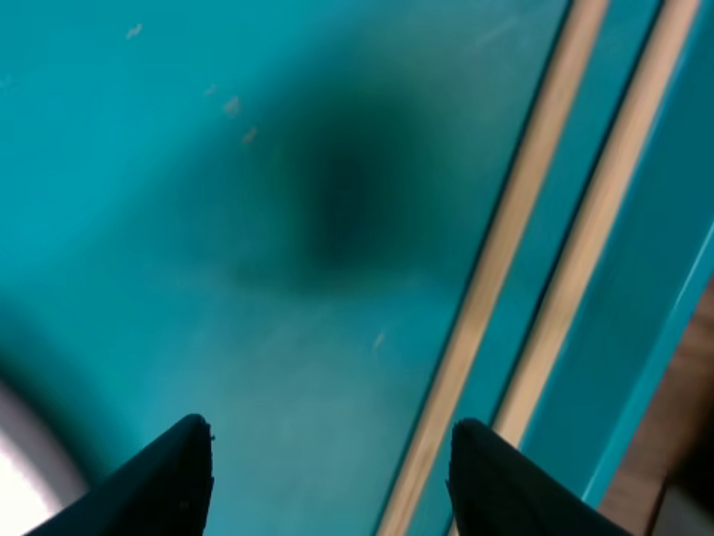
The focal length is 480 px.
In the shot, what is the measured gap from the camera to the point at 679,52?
10.8cm

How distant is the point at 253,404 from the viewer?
0.13 metres

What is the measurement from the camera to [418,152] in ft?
0.38

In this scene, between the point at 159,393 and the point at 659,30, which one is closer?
the point at 659,30

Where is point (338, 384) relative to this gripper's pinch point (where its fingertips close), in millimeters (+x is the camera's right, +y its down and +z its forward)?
(1, -3, 37)

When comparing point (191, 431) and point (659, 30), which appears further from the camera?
point (659, 30)

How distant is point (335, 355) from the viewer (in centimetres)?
13.0

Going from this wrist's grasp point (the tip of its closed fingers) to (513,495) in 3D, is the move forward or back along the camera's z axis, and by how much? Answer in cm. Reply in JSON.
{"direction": "back", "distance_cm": 2.8}

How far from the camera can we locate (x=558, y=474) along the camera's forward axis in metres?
0.13

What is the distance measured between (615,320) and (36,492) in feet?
0.50

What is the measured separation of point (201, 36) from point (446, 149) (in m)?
0.06

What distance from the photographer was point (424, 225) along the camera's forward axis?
12.0cm

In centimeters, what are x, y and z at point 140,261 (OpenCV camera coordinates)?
(-5.8, -0.2, 12.5)

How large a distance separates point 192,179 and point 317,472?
89mm

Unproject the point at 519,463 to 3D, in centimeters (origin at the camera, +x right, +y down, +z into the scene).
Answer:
(2.4, 3.0, 7.4)

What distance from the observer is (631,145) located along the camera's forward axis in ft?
0.37

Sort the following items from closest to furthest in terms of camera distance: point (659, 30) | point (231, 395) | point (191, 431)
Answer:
point (191, 431)
point (659, 30)
point (231, 395)

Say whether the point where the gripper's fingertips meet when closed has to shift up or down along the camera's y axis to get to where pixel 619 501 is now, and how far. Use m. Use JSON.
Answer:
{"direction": "down", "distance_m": 0.033}

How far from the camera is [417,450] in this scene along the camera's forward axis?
13.6cm

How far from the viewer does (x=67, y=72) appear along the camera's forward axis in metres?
0.11

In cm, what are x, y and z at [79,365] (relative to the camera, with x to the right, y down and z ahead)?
(-8.0, 2.8, 13.4)

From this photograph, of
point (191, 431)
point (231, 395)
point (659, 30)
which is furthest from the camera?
point (231, 395)

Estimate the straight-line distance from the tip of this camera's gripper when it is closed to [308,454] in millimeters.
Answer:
48

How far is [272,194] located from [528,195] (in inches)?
2.43

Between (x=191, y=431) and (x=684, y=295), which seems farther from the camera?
(x=684, y=295)

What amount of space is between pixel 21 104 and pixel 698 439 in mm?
198
